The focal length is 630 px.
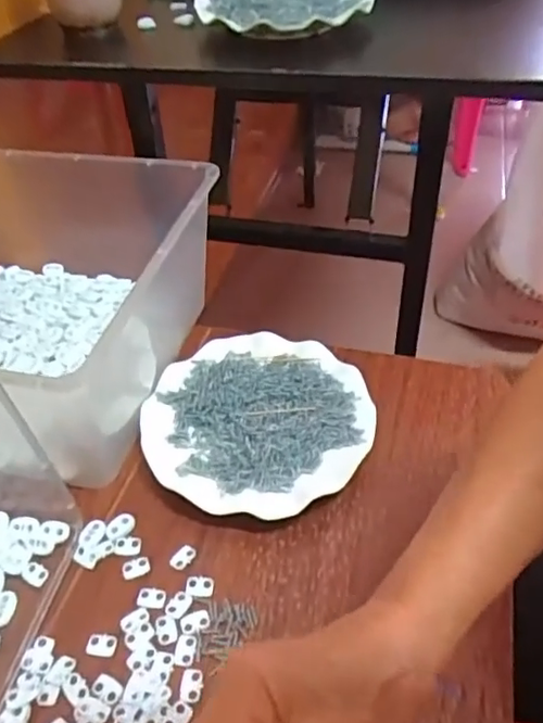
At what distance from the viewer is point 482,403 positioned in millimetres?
545

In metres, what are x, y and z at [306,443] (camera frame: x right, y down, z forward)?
(0.028, 0.064, 0.501)

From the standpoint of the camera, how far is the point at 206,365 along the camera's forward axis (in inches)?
22.18

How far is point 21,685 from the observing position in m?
0.388

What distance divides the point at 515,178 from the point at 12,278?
844 mm

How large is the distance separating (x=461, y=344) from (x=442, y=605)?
115.8cm

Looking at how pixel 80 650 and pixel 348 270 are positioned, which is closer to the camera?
pixel 80 650

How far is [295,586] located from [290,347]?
0.213 metres

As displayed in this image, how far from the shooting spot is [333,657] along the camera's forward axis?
0.830ft

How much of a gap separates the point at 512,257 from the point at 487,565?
1.014 meters

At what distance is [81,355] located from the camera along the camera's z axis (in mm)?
603

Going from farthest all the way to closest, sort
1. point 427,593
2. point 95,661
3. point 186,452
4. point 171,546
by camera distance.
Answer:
point 186,452 → point 171,546 → point 95,661 → point 427,593

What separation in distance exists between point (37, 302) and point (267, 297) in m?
0.549

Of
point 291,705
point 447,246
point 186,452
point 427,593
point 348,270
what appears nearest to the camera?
point 291,705

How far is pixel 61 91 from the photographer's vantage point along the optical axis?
631mm

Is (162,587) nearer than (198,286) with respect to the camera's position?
Yes

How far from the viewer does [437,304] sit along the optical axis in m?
1.473

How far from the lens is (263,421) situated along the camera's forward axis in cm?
51.9

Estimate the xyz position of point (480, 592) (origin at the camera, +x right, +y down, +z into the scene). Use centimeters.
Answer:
(9.0, 10.0, 27.9)

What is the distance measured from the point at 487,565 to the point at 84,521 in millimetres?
299

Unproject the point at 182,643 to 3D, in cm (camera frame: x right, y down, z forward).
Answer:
(-5.6, 17.8, 40.6)

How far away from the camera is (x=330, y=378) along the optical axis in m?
0.543

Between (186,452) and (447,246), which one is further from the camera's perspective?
(447,246)
